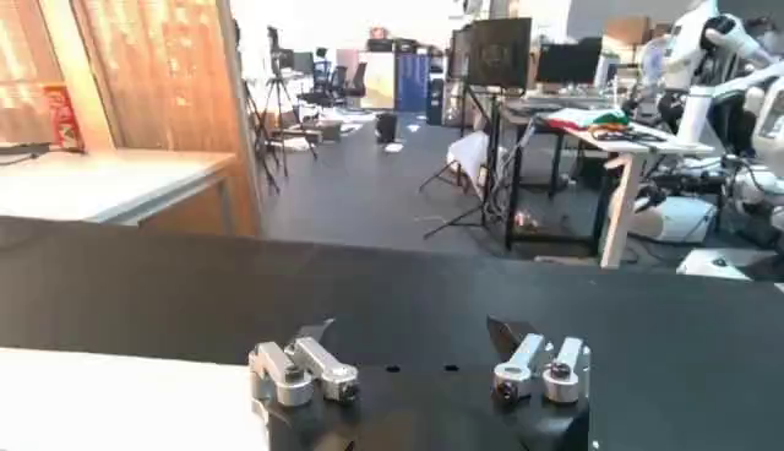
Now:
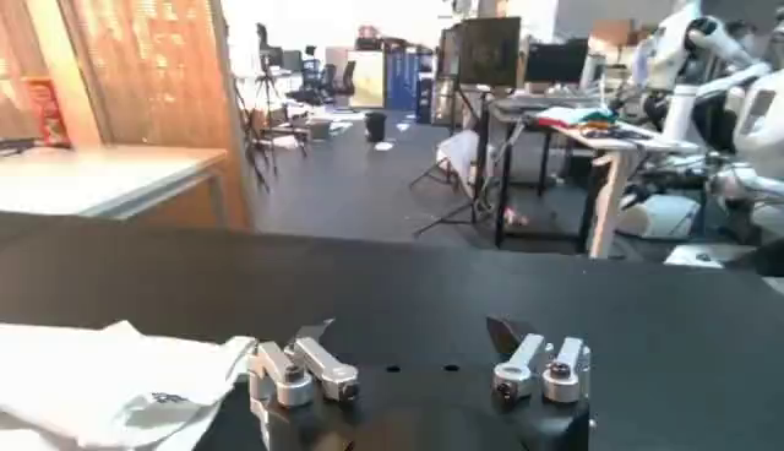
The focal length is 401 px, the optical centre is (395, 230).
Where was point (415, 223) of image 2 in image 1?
[425, 225]
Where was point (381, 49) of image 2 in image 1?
[392, 50]
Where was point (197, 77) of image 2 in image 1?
[207, 82]
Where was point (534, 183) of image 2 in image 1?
[545, 184]
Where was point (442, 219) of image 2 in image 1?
[452, 222]
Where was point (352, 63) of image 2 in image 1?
[363, 64]
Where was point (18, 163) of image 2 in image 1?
[33, 168]
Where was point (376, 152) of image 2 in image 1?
[387, 154]
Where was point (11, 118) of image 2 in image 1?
[28, 123]
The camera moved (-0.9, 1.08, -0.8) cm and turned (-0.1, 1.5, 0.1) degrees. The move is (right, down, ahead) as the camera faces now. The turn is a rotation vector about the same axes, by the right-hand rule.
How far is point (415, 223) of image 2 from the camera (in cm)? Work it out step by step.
Same point in image 1: (425, 225)
Lens distortion: small
Without the rotation = (425, 225) rotated by (0.1, -1.5, -0.1) degrees = (414, 224)
Shift in x = 414 - 415 = -1 px, too small to triangulate
Depth by eye ~ 294.2 cm
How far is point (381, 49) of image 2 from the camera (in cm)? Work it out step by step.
Same point in image 1: (392, 50)
Lens distortion: small
Without the rotation = (392, 50) rotated by (0.1, -1.5, -0.1) degrees = (381, 49)
Shift in x = 381 - 381 = 0 px, too small to triangulate
Depth by eye ~ 594.8 cm
